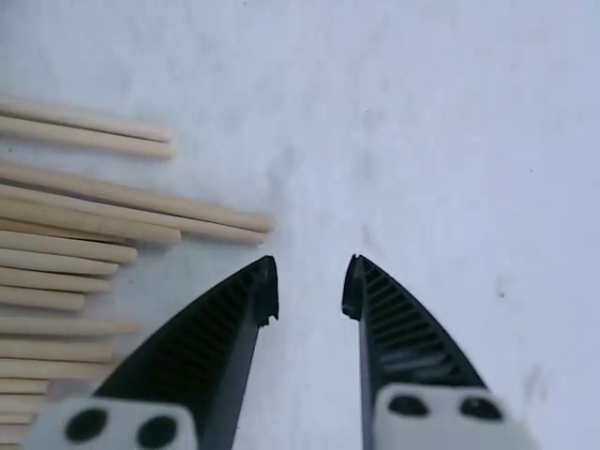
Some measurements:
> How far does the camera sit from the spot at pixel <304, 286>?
That's 171 mm.
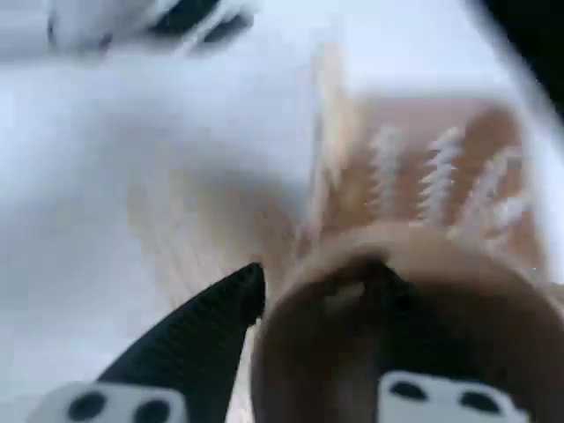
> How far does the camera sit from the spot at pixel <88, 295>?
That's 221 mm.
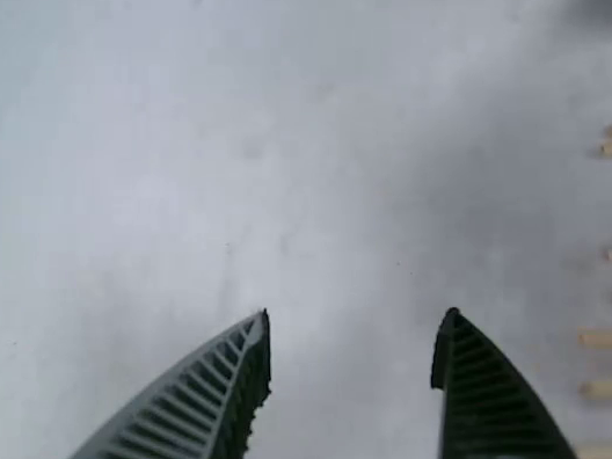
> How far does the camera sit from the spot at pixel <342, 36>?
That's 192 mm.
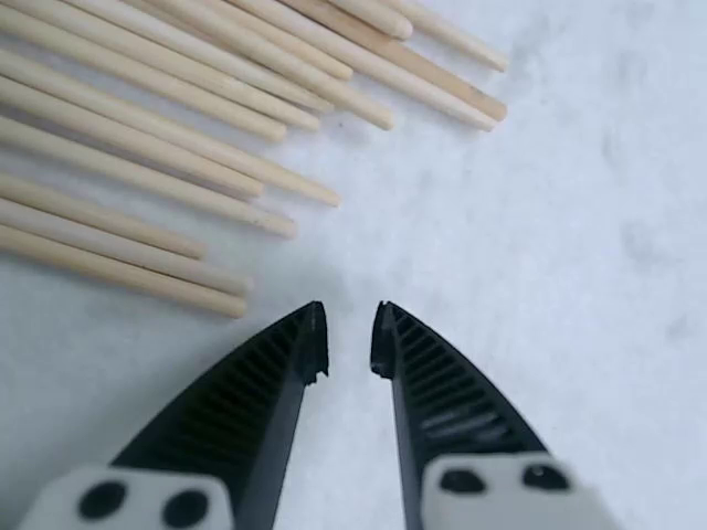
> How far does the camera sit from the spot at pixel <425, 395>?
That's 100 mm.
